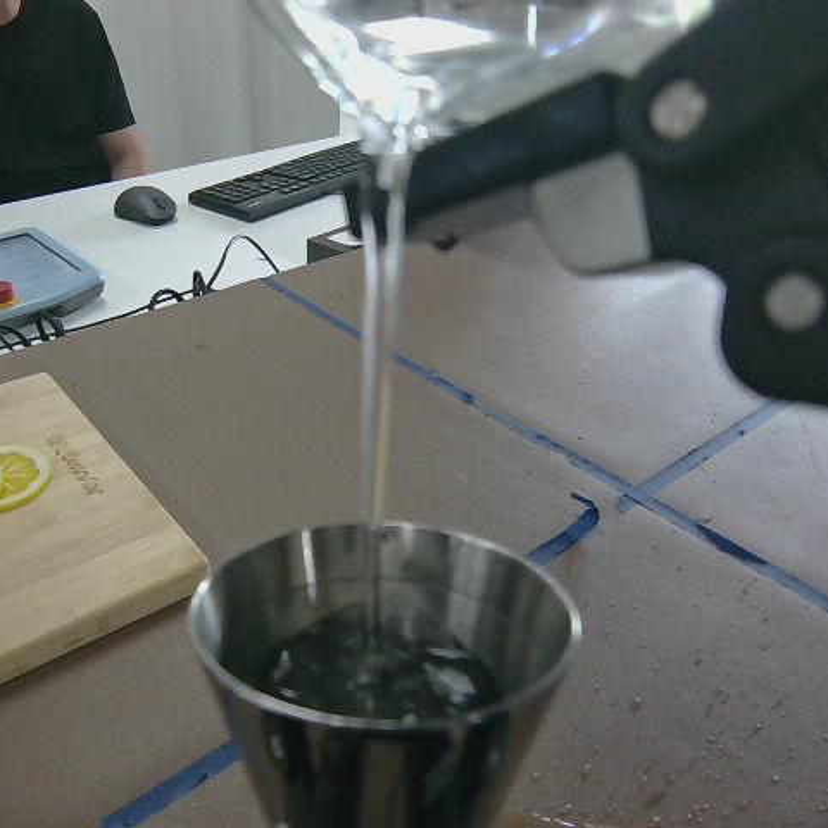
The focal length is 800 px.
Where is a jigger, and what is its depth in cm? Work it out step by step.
Position in the image: (330, 768)
Opposite edges: (209, 675), (561, 675)
Apparent size = 561 - 209 = 352 px
Real size ≈ 4.3 cm
Depth = focal length × real size / apparent size = 800 × 4.3 / 352 = 9.8 cm
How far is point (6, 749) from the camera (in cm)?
33.4
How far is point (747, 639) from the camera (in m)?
0.379
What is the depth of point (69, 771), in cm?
32.5
